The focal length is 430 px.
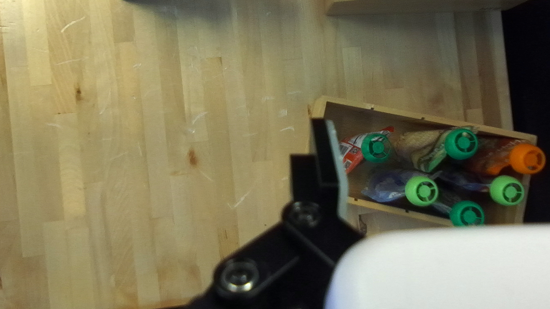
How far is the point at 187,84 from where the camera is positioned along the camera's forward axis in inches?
23.10

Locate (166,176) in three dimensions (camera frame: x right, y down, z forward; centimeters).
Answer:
(-14.7, 3.0, 59.1)

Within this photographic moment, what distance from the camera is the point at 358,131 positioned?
1.979 ft

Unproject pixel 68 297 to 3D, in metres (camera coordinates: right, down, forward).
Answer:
(-0.274, 0.189, 0.589)

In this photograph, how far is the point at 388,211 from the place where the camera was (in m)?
0.569

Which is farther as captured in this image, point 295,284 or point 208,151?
point 208,151

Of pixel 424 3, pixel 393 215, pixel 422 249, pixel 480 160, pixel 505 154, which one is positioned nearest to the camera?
pixel 422 249

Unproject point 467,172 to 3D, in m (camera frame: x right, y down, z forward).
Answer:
(0.241, 0.022, 0.542)

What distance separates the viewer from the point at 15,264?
58.1 centimetres

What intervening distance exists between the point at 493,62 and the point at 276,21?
321 millimetres

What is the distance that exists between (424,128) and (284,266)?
0.543 meters

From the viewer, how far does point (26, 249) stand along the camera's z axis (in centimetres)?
58.2

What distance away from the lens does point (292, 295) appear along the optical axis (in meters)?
0.115

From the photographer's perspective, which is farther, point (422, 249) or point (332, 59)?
point (332, 59)

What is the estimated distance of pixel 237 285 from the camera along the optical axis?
102 mm

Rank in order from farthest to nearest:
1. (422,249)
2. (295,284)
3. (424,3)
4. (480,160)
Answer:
(424,3) → (480,160) → (295,284) → (422,249)

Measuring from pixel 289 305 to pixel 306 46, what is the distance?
52.0 cm

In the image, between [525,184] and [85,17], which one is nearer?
[525,184]

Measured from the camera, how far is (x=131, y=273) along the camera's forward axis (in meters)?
0.594

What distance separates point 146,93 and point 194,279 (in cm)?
26.1

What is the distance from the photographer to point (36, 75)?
0.571 metres

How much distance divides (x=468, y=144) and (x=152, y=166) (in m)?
0.394

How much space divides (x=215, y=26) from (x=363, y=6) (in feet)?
0.662
